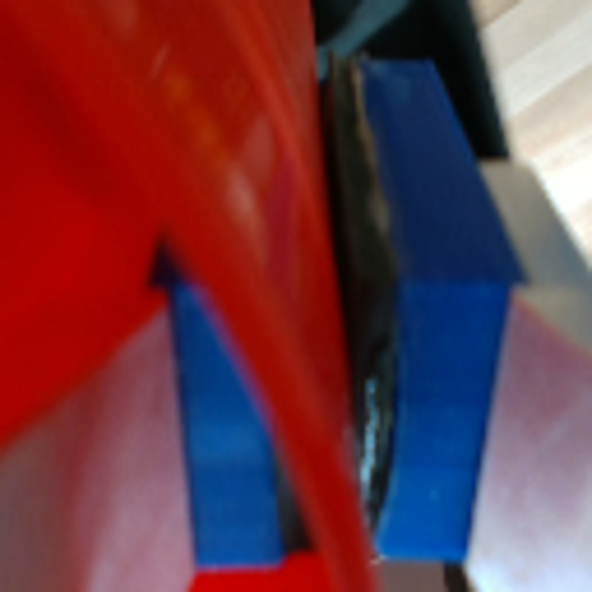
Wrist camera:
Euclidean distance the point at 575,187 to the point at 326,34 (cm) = 25.8
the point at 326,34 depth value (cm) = 43.8
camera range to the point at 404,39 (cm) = 44.2
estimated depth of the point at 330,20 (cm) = 43.3
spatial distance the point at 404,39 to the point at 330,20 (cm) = 5.8
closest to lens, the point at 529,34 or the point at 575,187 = point at 529,34
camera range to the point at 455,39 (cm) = 44.0
